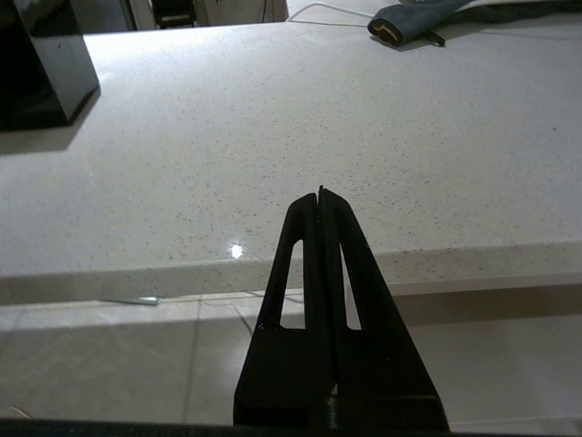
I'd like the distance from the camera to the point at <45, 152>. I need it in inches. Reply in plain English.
The camera is separated from the point at <45, 152> by 15.1 in.
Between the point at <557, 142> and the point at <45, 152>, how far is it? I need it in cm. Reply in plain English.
As the crow flies, the point at <45, 152> to the point at <557, 142> is 50.3 cm.
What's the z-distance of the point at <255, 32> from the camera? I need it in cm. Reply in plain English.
From the lens, the point at <255, 32> is about 60.6 cm away.
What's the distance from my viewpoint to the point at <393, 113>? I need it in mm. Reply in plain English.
From the lens, the point at <393, 113> is about 426 mm away.
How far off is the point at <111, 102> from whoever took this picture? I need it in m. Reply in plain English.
The camera sees the point at <111, 102> at a depth of 0.456 m.
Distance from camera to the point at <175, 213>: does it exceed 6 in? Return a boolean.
True
